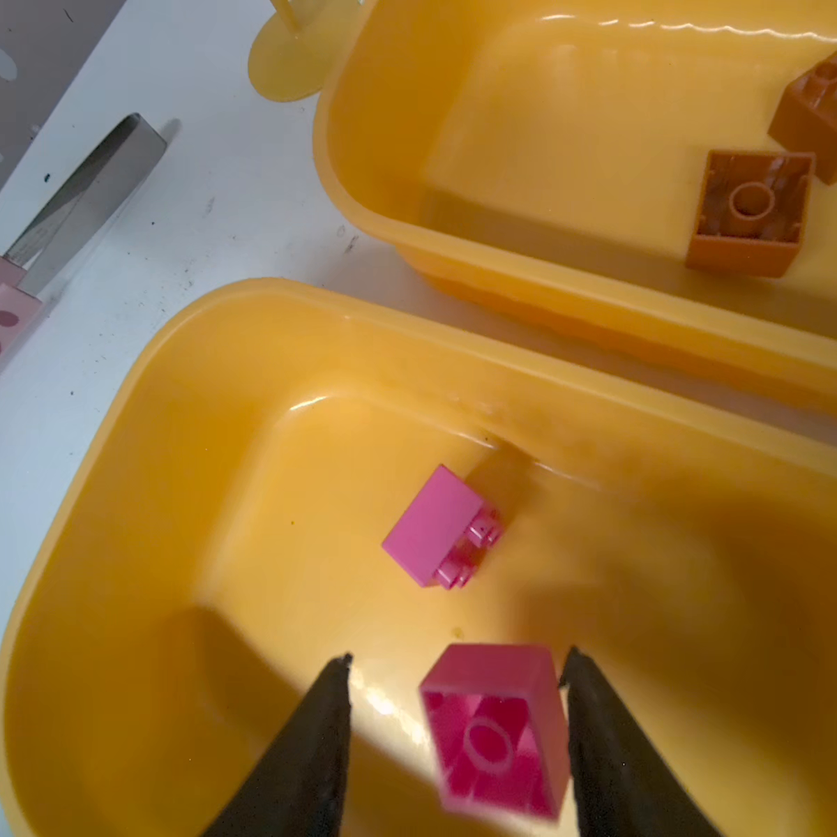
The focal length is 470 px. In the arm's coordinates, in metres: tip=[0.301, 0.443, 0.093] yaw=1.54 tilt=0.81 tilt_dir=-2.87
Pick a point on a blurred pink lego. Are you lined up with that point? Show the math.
Blurred pink lego: at (492, 727)
Spot straight below the gripper: (494, 658)
Error right in the image: about 0.000 m
Error up in the image: about -0.015 m
Image right, in the arm's axes = (cos(yaw), sin(yaw)) = (cos(1.54), sin(1.54)) = (0.031, 1.000)
Image up, in the arm's axes = (-sin(yaw), cos(yaw)) = (-1.000, 0.031)
Move = error right * image right + error up * image up = 0.000 * (0.031, 1.000) + (-0.015) * (-1.000, 0.031) = (0.015, 0.000) m
Target = tip + move = (0.301, 0.443) + (0.015, 0.000) = (0.316, 0.443) m
Length of the move = sqrt(0.015^2 + 0.000^2) = 0.015 m
Lined up (within 0.02 m)? 0.015 < 0.02, so yes
